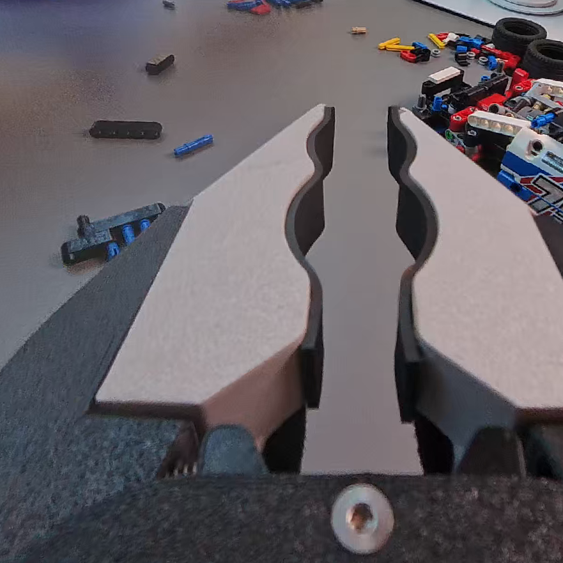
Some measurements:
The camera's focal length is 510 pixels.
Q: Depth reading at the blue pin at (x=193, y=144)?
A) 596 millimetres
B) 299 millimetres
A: B
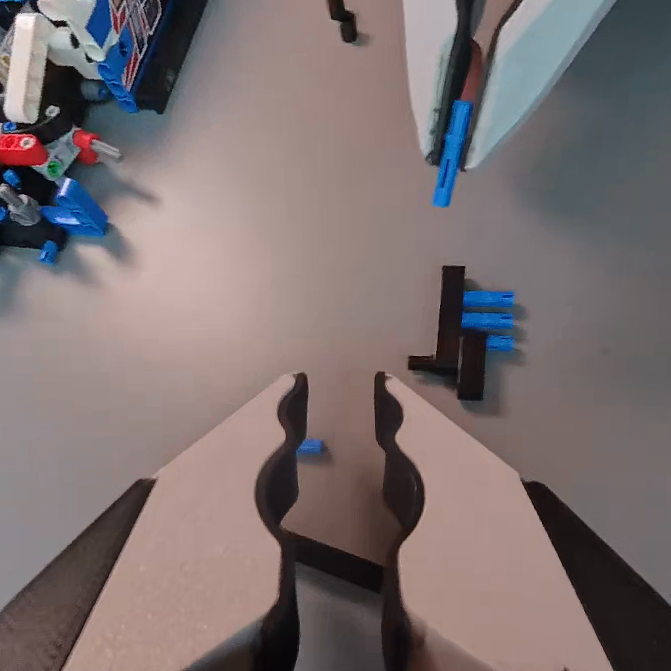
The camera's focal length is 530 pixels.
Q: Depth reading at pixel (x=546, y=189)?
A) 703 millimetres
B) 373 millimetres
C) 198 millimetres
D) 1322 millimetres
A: C
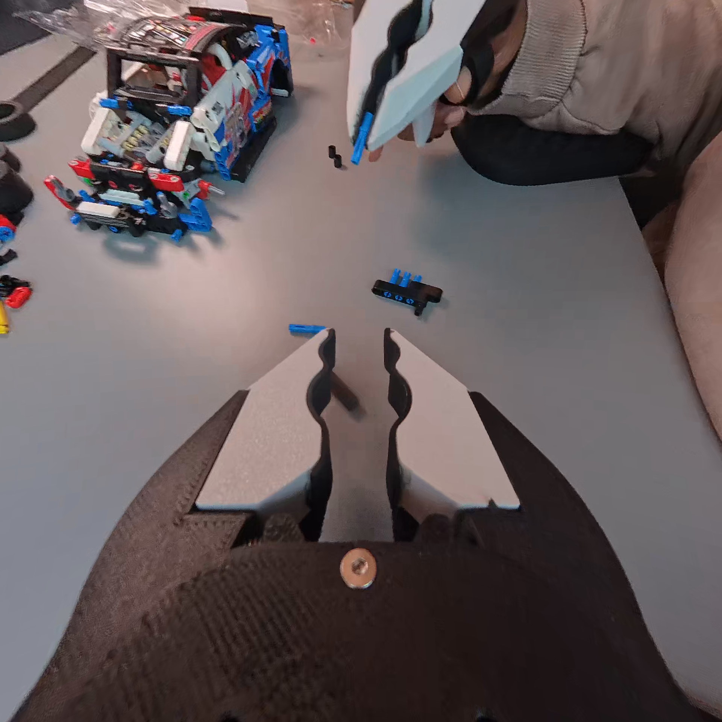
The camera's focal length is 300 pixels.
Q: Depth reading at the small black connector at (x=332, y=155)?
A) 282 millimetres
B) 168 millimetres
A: A
